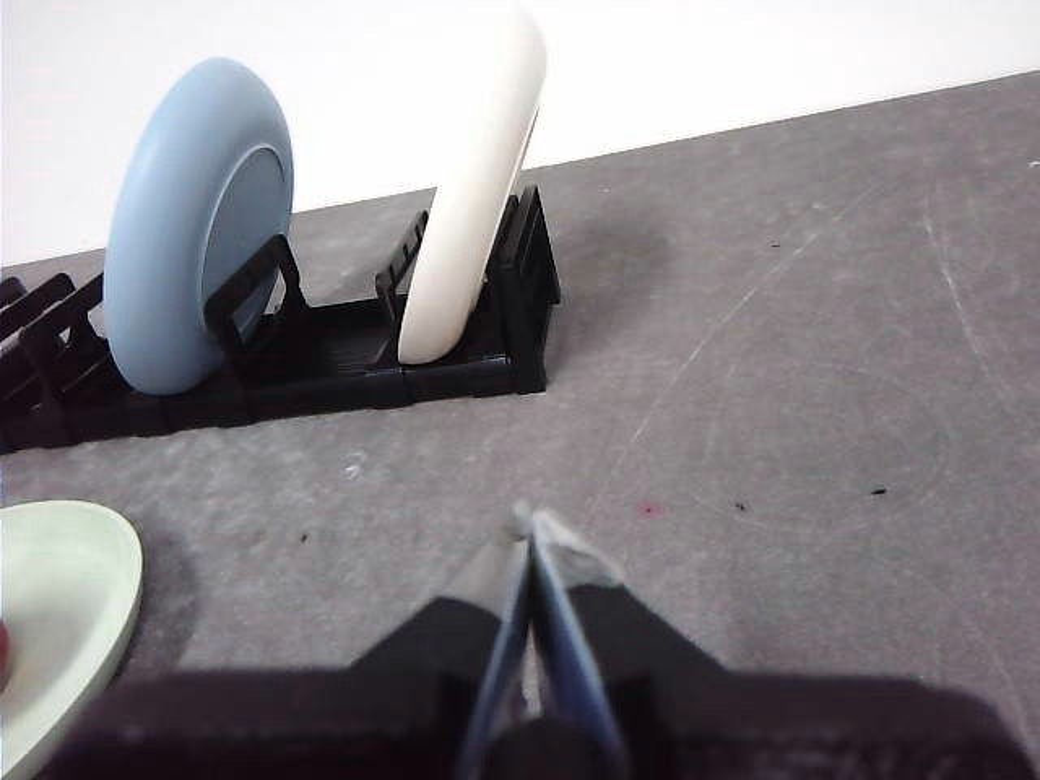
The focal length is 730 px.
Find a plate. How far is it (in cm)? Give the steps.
Position in the image: (207, 186)
Edge pixels: (120, 370), (264, 83)
Apparent size = √((264 - 120)² + (370 - 83)²) = 321 px
Real size ≈ 17.5 cm
Depth = focal length · real size / apparent size = 730 · 17.5 / 321 = 39.8 cm
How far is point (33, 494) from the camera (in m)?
0.42
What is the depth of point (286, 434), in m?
0.42
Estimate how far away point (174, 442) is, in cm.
43.8
